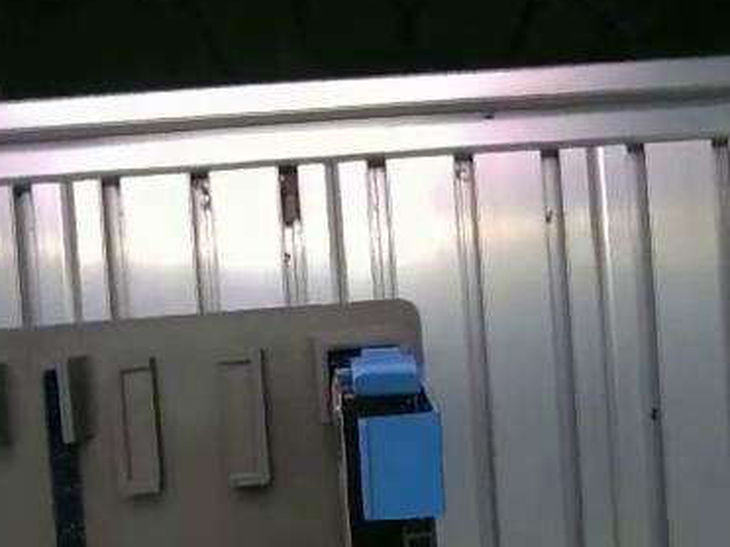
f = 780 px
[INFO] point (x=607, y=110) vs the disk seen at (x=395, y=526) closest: The disk seen at (x=395, y=526).
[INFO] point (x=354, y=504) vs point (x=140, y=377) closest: Point (x=354, y=504).
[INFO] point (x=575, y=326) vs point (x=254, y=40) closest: Point (x=575, y=326).
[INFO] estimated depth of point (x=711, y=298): 364 mm.
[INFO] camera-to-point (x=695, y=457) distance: 358 mm.
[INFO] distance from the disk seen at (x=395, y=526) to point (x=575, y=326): 192 mm.
